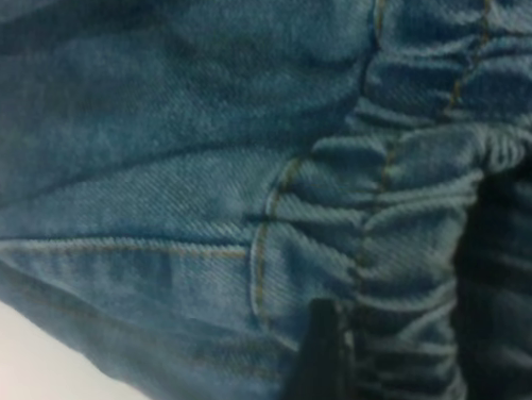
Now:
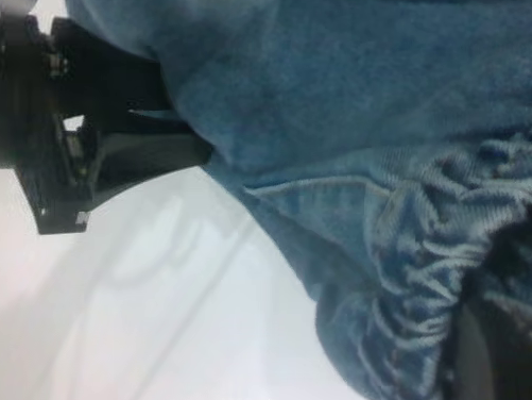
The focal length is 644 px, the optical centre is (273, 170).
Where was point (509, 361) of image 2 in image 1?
on the gripper
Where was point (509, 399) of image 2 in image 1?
on the gripper
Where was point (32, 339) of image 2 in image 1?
out of view
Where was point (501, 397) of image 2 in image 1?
on the gripper
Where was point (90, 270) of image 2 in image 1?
out of view
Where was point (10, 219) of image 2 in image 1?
out of view
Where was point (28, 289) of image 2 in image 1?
out of view
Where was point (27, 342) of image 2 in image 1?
out of view
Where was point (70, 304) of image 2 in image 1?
out of view
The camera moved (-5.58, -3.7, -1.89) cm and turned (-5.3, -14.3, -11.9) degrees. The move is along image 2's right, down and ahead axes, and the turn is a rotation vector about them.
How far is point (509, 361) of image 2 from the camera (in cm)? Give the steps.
In image 1: it moves with the camera, so can't triangulate
Depth: about 10.1 cm
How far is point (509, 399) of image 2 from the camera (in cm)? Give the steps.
In image 1: it moves with the camera, so can't triangulate
Depth: about 8.8 cm
